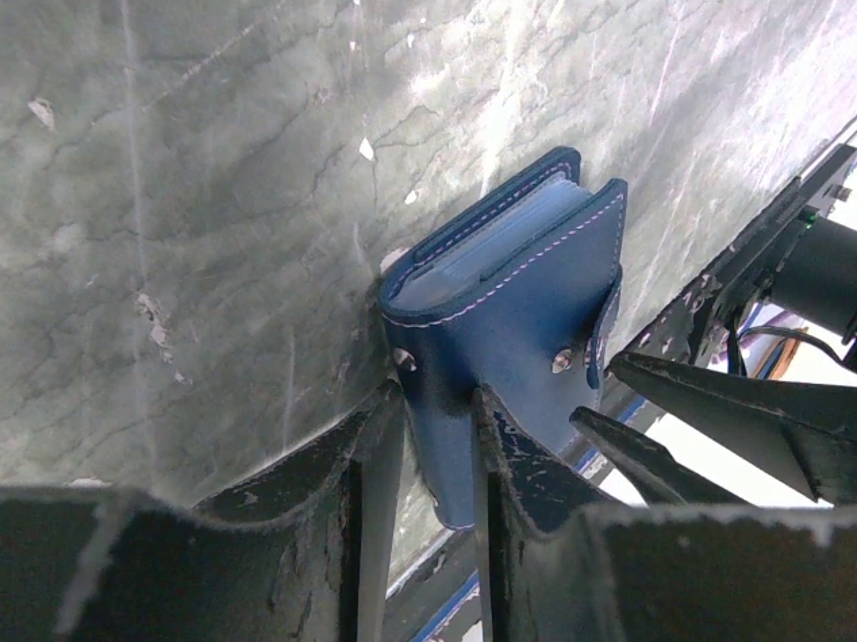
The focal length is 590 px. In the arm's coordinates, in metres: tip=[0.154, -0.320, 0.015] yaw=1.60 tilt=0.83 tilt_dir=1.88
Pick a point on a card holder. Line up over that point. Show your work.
Card holder: at (502, 289)
Going straight down, the gripper lands at: (435, 389)
Error right in the image ≈ 0.012 m
Error up in the image ≈ 0.031 m
Image right, in the arm's axes = (cos(yaw), sin(yaw)) = (cos(1.60), sin(1.60)) = (-0.029, 1.000)
Image up, in the arm's axes = (-sin(yaw), cos(yaw)) = (-1.000, -0.029)
Move = error right · image right + error up · image up = 0.012 · (-0.029, 1.000) + 0.031 · (-1.000, -0.029) = (-0.031, 0.011) m
New position = tip + move = (0.154, -0.320) + (-0.031, 0.011) = (0.123, -0.309) m
Distance to move = √((-0.031)² + 0.011²) = 0.033 m
Lined up already (within 0.02 m)? 0.033 ≥ 0.02, so no
